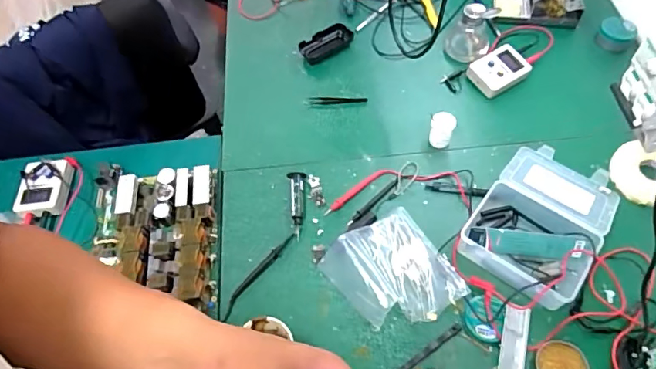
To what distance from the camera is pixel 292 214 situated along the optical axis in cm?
74.7

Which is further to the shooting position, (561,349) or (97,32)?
(97,32)

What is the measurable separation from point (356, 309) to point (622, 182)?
465 mm

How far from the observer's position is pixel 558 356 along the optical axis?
60.7cm

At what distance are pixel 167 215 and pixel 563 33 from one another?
81.8 cm

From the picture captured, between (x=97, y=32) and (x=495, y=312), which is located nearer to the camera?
(x=495, y=312)

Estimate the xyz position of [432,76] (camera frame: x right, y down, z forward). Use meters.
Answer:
(0.197, -0.203, 0.895)

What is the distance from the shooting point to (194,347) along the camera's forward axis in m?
0.29

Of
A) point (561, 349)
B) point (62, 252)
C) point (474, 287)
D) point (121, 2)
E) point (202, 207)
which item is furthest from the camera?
point (121, 2)

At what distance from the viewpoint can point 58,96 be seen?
82.4cm

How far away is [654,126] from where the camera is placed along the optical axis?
0.29 meters

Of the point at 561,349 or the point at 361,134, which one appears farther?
the point at 361,134

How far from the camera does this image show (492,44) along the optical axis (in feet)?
3.00

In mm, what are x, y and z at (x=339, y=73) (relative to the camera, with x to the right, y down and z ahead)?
(23, -213, 914)

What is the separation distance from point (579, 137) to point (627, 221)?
6.10 inches

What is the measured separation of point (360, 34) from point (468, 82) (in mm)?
236

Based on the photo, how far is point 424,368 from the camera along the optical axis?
630 millimetres

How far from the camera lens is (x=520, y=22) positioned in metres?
0.95

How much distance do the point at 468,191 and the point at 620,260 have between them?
23.3cm

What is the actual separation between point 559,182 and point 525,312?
0.749 ft

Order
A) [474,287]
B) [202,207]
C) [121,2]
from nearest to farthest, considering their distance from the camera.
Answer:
[474,287] < [202,207] < [121,2]

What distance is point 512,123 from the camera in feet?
2.71

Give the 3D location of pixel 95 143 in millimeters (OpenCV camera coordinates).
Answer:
(-450, -80, 919)
